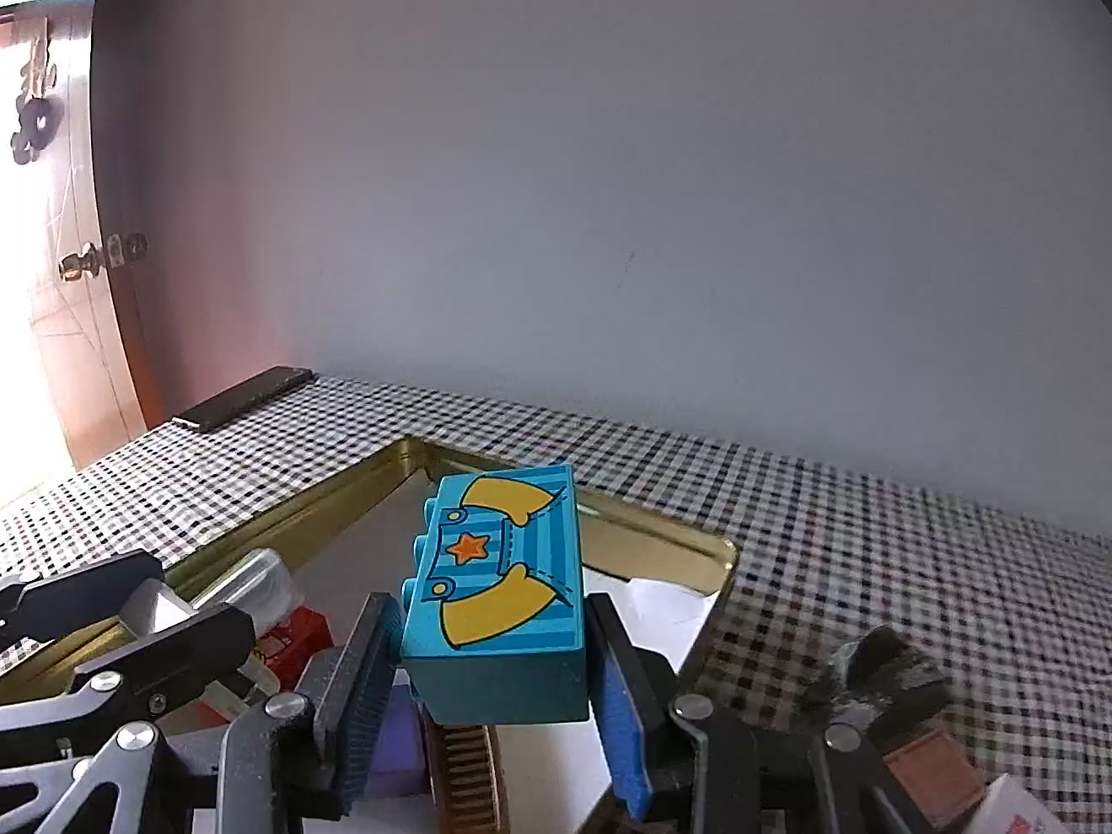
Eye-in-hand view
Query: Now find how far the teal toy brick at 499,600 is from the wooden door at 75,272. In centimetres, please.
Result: 87.6 centimetres
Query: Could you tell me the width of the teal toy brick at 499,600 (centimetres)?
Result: 3.8 centimetres
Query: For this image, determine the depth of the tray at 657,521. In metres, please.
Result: 0.211 metres
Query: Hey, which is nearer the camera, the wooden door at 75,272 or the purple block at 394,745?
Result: The purple block
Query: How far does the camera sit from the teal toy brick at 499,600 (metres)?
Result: 0.106 metres
